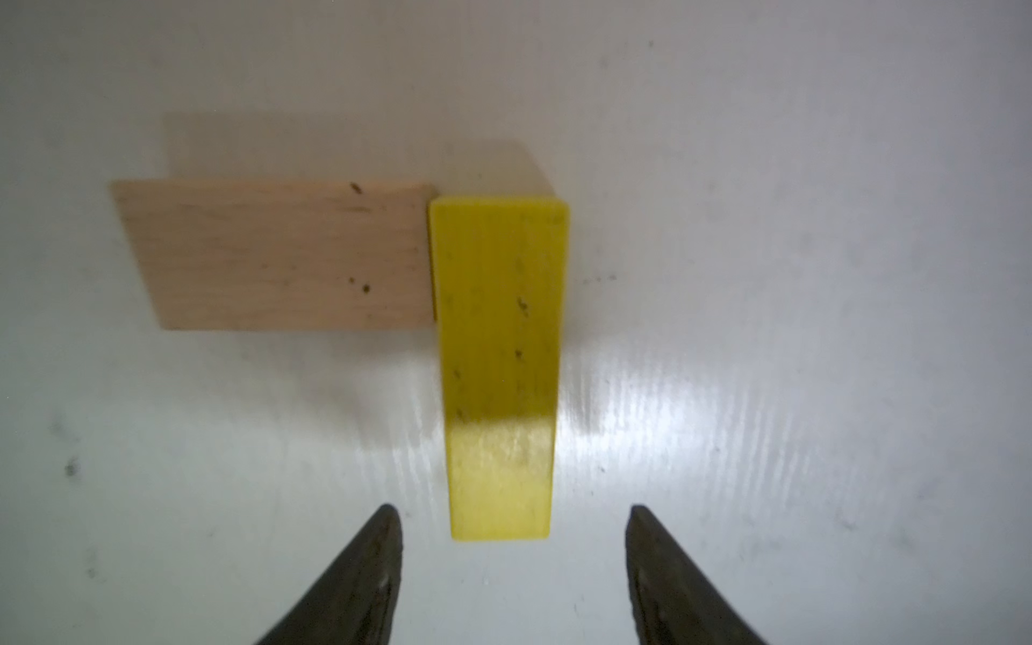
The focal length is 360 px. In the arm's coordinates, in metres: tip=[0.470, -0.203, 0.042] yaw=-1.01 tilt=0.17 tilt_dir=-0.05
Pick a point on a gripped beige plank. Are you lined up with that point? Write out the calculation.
Gripped beige plank: at (256, 253)
Where the gripper would land: (511, 509)
Gap right in the picture ≈ -0.054 m
Gap up in the picture ≈ 0.067 m
Picture right, in the arm's axes = (cos(yaw), sin(yaw)) = (cos(-1.01), sin(-1.01)) = (0.532, -0.847)
Picture up, in the arm's axes = (-sin(yaw), cos(yaw)) = (0.847, 0.532)
Move = gap right × picture right + gap up × picture up = -0.054 × (0.532, -0.847) + 0.067 × (0.847, 0.532) = (0.028, 0.081) m
New position = tip + move = (0.470, -0.203) + (0.028, 0.081) = (0.498, -0.122) m
Length of the move = √(0.028² + 0.081²) = 0.086 m
Lined up (within 0.02 m)? 0.086 ≥ 0.02, so no
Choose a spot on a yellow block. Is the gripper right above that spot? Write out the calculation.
Yellow block: at (496, 238)
Where the gripper would land: (511, 509)
Gap right in the picture ≈ -0.003 m
Gap up in the picture ≈ 0.070 m
Picture right, in the arm's axes = (cos(yaw), sin(yaw)) = (cos(-1.01), sin(-1.01)) = (0.532, -0.847)
Picture up, in the arm's axes = (-sin(yaw), cos(yaw)) = (0.847, 0.532)
Move = gap right × picture right + gap up × picture up = -0.003 × (0.532, -0.847) + 0.070 × (0.847, 0.532) = (0.058, 0.040) m
New position = tip + move = (0.470, -0.203) + (0.058, 0.040) = (0.528, -0.163) m
Length of the move = √(0.058² + 0.040²) = 0.070 m
Lined up (within 0.02 m)? 0.070 ≥ 0.02, so no
